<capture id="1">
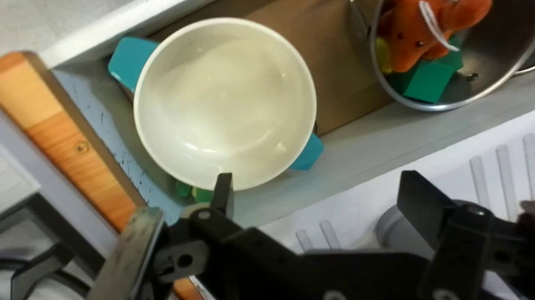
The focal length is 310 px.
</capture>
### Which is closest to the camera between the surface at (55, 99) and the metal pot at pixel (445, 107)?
Of the surface at (55, 99) and the metal pot at pixel (445, 107), the lower depth value goes to the surface at (55, 99).

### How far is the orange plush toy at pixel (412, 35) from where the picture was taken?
The range from the camera to the orange plush toy at pixel (412, 35) is 19.6 cm.

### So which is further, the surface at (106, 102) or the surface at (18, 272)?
Between the surface at (106, 102) and the surface at (18, 272), the one lying at greater depth is the surface at (106, 102).

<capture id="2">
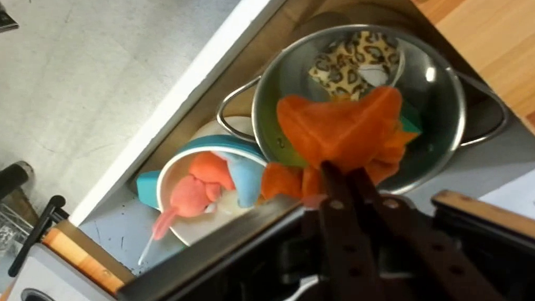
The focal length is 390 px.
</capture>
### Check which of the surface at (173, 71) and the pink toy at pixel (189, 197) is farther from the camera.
Between the pink toy at pixel (189, 197) and the surface at (173, 71), the one that lies farther from the camera is the surface at (173, 71).

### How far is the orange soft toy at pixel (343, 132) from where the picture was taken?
From the viewpoint of this photo, the orange soft toy at pixel (343, 132) is 15.1 cm away.

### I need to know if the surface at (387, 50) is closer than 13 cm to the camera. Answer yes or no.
no

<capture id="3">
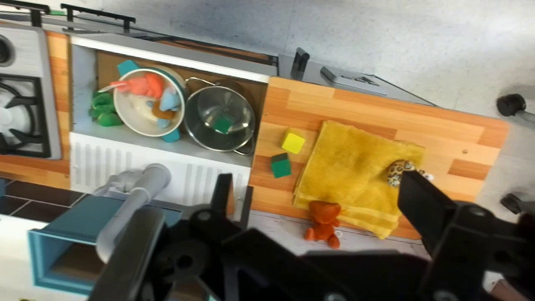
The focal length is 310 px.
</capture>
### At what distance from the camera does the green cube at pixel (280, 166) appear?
The camera depth at the green cube at pixel (280, 166) is 52.6 cm.

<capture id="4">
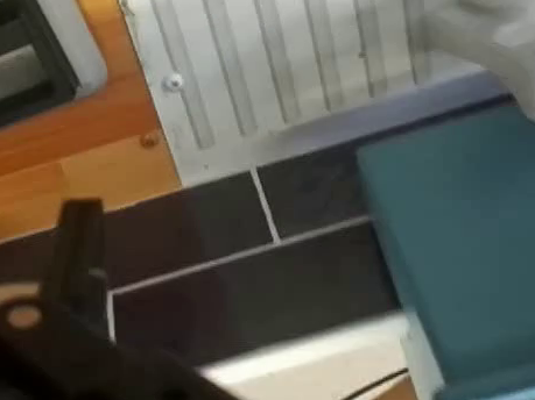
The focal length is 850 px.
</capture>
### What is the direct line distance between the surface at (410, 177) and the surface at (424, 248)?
A string stretched from the surface at (410, 177) to the surface at (424, 248) would measure 3.6 cm.

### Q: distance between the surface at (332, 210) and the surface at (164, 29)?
Measured in 3D, the distance from the surface at (332, 210) to the surface at (164, 29) is 9.7 cm.

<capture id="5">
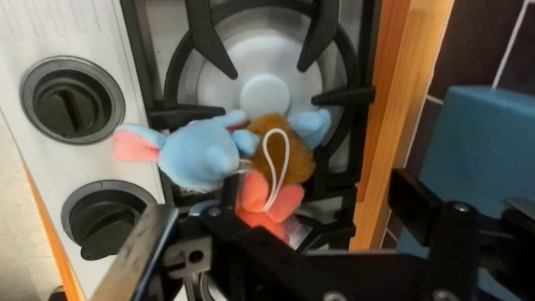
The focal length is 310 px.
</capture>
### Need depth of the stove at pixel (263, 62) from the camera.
The stove at pixel (263, 62) is at a depth of 17.6 cm.

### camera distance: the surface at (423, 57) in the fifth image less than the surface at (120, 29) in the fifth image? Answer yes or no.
no

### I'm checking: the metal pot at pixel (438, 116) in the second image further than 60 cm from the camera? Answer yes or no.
no

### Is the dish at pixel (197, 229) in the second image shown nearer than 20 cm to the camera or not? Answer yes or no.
no

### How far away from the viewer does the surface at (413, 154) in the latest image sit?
The distance between the lens and the surface at (413, 154) in the latest image is 25.7 cm.

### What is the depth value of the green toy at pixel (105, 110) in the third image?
From the lens, the green toy at pixel (105, 110) in the third image is about 58.6 cm away.

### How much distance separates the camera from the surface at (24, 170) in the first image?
The surface at (24, 170) in the first image is at a depth of 16.7 cm.

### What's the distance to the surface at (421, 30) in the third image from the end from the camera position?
The surface at (421, 30) in the third image from the end has a depth from the camera of 101.4 cm.

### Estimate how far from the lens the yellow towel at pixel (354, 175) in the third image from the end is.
The camera depth at the yellow towel at pixel (354, 175) in the third image from the end is 52.5 cm.

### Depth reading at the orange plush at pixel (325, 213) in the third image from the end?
The camera sees the orange plush at pixel (325, 213) in the third image from the end at a depth of 52.0 cm.

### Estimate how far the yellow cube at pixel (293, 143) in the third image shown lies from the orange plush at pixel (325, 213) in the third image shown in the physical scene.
Straight-line distance, the orange plush at pixel (325, 213) in the third image shown to the yellow cube at pixel (293, 143) in the third image shown: 13.2 cm.

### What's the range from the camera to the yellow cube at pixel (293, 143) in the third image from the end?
Looking through the camera, the yellow cube at pixel (293, 143) in the third image from the end is about 50.3 cm away.

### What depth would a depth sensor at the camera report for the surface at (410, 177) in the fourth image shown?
From the lens, the surface at (410, 177) in the fourth image shown is about 31.9 cm away.

